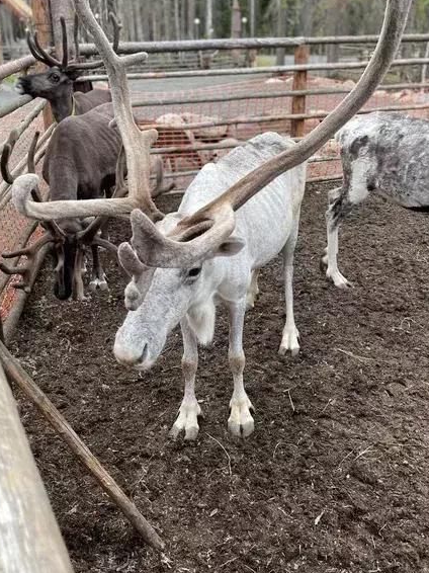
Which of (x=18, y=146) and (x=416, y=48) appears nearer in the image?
(x=18, y=146)

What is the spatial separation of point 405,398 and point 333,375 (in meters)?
0.45

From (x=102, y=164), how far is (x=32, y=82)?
1.40 metres

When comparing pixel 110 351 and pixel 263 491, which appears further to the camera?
pixel 110 351

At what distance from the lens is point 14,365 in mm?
1995

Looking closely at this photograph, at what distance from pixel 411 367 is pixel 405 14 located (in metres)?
2.24

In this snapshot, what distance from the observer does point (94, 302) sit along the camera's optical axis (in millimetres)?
4437

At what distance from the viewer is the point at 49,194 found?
4188mm

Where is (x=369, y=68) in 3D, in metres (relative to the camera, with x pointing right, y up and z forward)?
(0.63, 0.89, 2.24)

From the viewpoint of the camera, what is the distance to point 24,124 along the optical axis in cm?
462

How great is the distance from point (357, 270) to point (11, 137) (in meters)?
3.16

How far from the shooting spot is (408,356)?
370cm

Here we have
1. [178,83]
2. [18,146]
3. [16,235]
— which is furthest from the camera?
[178,83]

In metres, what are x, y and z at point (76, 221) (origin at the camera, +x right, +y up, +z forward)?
(-0.99, 0.47, 3.86)

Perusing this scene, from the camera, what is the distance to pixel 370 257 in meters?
5.15

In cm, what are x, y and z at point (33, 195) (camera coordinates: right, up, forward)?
(-116, 58, 345)

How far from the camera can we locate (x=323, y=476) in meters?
2.70

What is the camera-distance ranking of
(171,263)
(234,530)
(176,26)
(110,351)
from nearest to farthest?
1. (171,263)
2. (234,530)
3. (110,351)
4. (176,26)

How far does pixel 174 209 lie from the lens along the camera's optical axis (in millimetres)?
6386

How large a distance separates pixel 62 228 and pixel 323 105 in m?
10.3

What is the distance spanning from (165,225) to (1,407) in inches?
65.3

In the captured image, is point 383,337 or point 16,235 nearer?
point 383,337

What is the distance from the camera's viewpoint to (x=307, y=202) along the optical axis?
661cm
